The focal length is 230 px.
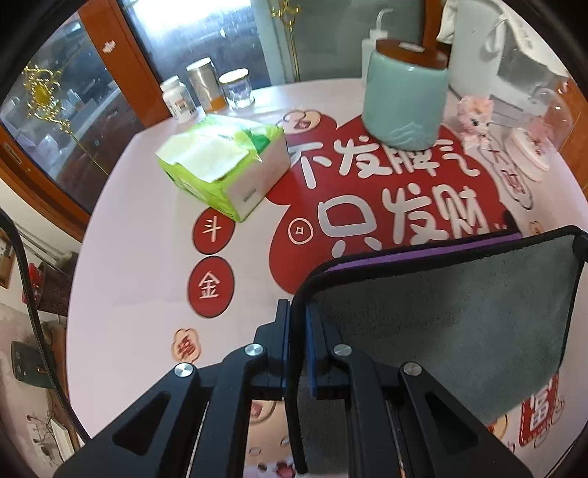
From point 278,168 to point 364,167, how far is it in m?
0.104

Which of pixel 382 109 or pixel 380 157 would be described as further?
pixel 380 157

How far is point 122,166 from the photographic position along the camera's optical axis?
362mm

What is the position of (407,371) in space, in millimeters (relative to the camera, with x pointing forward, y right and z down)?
(63, 40, 43)

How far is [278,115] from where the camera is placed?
1.070 ft

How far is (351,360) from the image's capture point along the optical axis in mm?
72

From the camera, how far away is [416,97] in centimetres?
18.0

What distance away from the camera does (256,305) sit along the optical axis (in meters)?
0.202

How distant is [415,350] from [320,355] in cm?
12.7

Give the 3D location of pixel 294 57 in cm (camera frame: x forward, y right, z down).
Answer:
(35.8, 0.4, -41.5)

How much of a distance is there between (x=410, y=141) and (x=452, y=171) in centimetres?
7.3

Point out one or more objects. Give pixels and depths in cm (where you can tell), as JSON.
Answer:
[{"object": "green tissue pack", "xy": [224, 169], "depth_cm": 19.3}, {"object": "pink toy", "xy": [474, 118]}, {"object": "bench", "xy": [147, 294], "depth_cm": 22.4}, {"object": "towel", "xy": [441, 313]}, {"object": "teal canister", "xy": [404, 99], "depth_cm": 18.8}, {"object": "squeeze bottle", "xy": [371, 48]}]

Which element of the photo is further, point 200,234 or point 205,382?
point 200,234

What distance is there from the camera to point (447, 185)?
0.226 meters

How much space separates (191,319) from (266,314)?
0.260 feet

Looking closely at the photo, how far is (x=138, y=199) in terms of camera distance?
0.297 m

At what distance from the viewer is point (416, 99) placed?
0.597ft

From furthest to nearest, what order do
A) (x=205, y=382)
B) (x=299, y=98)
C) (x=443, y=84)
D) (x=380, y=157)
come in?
(x=299, y=98), (x=380, y=157), (x=443, y=84), (x=205, y=382)
